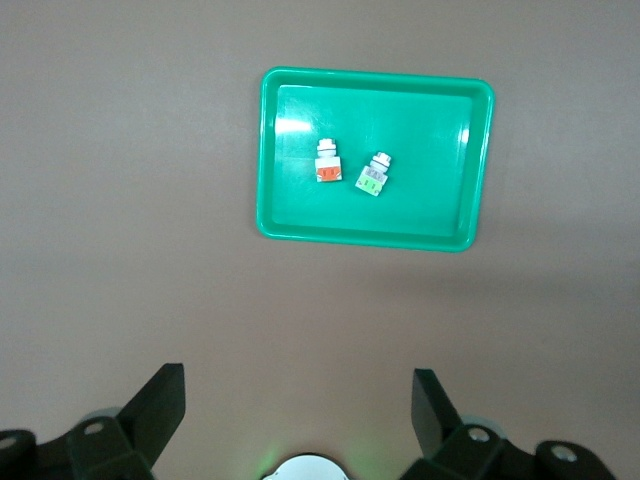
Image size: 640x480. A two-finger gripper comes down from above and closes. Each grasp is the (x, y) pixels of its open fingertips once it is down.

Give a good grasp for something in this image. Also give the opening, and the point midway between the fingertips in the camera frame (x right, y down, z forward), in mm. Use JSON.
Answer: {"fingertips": [[358, 164], [390, 181]], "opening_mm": 57, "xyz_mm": [79, -110, 595]}

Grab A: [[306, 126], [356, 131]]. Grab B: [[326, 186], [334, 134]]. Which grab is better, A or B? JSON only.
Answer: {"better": "B", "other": "misses"}

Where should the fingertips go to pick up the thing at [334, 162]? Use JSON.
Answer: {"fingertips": [[310, 160], [346, 158]]}

